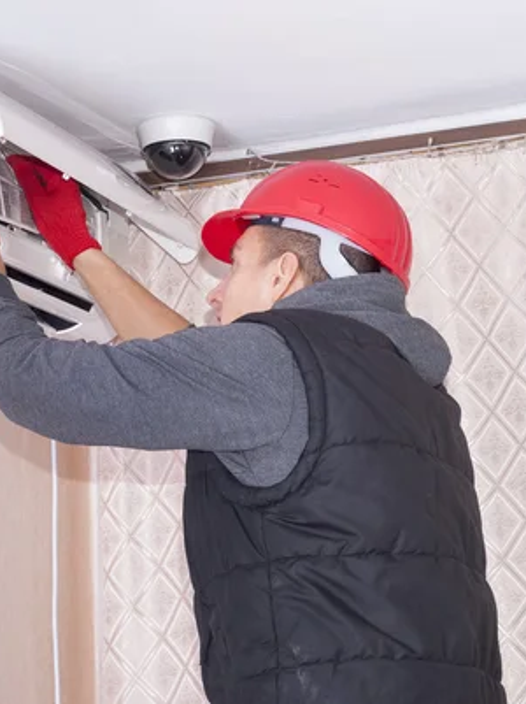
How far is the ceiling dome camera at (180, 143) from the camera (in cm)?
237.5
